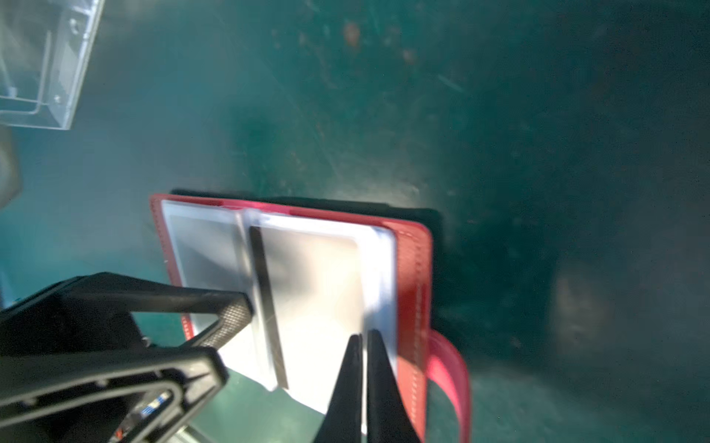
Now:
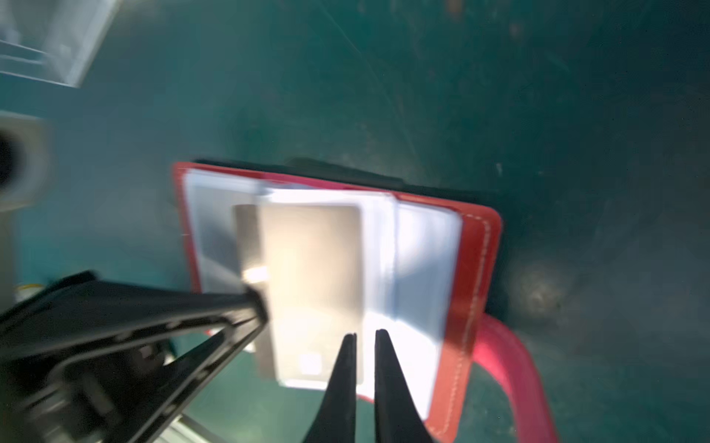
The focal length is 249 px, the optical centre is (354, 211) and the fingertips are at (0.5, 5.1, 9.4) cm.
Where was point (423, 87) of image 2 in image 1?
[338, 115]
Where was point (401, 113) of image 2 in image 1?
[323, 140]
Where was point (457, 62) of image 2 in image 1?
[362, 90]
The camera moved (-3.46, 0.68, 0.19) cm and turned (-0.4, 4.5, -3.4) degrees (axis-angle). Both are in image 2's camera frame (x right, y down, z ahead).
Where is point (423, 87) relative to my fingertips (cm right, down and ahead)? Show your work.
Match in image 1: (338, 115)
Lens distortion: small
Corrected for the turn = (338, 115) rotated by (0.4, -4.5, 3.4) degrees = (324, 111)
Disparity in x = 324 - 423 = -99 px
Pixels from centre = 324 - 354 = -30 px
Depth = (focal length * move right - pixels from centre * move ahead) / disparity = (249 * (-3.46) - (-30) * 0.19) / (-99) = (-861.54 - (-5.7)) / (-99) = -855.84 / (-99) = 8.6 cm
Right of the camera ~ 2.4 cm
Down from the camera ~ -4.0 cm
From the fingertips = (right, down, depth) - fingertips = (2.4, -4.0, 8.6) - (0.5, 5.1, 9.4) = (1.9, -9.1, -0.8) cm
Would the fingertips close on that exact spot? no
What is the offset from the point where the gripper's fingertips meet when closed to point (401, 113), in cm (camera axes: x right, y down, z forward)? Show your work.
Match in image 1: (323, 140)
Lens distortion: small
Corrected for the turn = (323, 140) rotated by (0.4, -4.5, 3.4) degrees = (307, 135)
Disparity in x = 307 - 401 = -94 px
Pixels from centre = 307 - 354 = -47 px
Depth = (focal length * move right - pixels from centre * move ahead) / disparity = (249 * (-3.46) - (-47) * 0.19) / (-94) = (-861.54 - (-8.93)) / (-94) = -852.61 / (-94) = 9.1 cm
Right of the camera ~ 1.7 cm
Down from the camera ~ -3.3 cm
From the fingertips = (right, down, depth) - fingertips = (1.7, -3.3, 9.1) - (0.5, 5.1, 9.4) = (1.2, -8.4, -0.3) cm
Would the fingertips close on that exact spot? no
